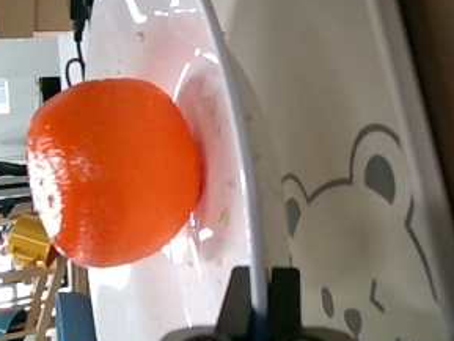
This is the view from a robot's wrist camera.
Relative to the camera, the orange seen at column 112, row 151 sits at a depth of 219 millimeters.
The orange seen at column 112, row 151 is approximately 64 millimeters in width.
